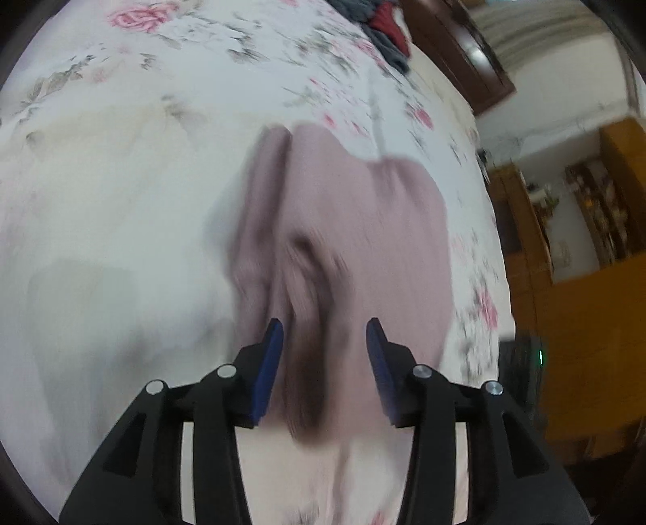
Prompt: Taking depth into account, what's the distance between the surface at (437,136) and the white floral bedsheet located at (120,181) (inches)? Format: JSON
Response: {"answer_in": 30.0}

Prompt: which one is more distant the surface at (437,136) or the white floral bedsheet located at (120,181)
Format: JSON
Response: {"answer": "surface at (437,136)"}

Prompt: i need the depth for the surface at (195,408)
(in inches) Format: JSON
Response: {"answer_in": 2.3}

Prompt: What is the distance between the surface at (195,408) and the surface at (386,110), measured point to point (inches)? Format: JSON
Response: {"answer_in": 22.0}

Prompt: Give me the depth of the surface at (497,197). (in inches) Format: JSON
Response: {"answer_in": 67.6}

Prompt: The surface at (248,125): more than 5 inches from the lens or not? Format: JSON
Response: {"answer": true}

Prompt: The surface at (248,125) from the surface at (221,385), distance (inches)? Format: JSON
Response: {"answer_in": 8.5}

